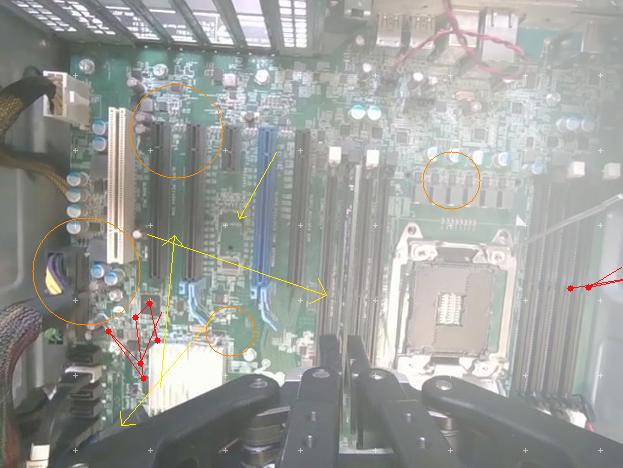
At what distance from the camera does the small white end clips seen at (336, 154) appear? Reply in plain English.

Somewhere near 20.8 cm.

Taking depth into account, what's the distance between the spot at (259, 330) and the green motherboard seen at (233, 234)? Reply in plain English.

Looks like 6.1 cm.

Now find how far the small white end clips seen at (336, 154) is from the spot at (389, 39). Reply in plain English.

Just about 6.7 cm.

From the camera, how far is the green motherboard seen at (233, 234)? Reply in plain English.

I'd estimate 22.9 cm.

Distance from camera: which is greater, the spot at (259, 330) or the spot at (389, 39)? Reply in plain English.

Looks like the spot at (259, 330).

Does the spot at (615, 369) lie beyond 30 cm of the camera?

No.

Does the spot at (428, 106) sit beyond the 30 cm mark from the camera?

No.

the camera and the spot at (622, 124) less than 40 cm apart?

Yes.

